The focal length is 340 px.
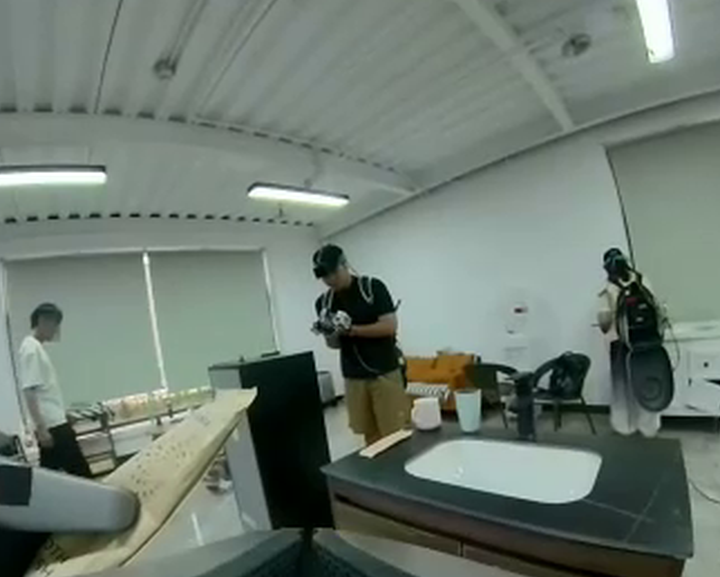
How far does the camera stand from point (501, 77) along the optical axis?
2490mm

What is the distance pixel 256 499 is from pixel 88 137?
2461mm

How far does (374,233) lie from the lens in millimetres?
4732

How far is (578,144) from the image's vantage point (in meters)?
3.091

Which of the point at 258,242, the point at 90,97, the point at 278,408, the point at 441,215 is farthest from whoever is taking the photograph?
the point at 258,242

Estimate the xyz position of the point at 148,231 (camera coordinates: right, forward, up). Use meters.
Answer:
(-2.555, 3.744, 0.795)

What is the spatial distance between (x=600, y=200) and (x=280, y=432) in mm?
3450

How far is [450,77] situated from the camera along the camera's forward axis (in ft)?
8.056

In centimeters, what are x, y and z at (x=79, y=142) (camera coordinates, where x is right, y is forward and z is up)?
(-179.4, 179.1, 107.2)

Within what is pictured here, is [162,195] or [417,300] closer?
[162,195]

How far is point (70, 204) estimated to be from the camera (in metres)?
2.822

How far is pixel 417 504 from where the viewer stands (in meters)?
0.592

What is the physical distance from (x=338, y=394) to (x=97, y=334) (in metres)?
3.401

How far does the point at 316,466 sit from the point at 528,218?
3232 millimetres

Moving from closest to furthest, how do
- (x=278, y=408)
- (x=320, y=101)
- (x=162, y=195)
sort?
(x=278, y=408) < (x=320, y=101) < (x=162, y=195)

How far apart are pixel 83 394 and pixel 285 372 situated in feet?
11.105

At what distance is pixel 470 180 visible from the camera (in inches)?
151.24

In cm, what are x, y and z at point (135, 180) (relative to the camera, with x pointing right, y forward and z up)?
(-210.9, 286.9, 113.6)

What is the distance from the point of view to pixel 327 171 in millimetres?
3285

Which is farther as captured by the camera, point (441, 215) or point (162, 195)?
point (441, 215)

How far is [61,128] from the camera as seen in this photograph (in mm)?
1700

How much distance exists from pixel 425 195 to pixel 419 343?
1.827 m
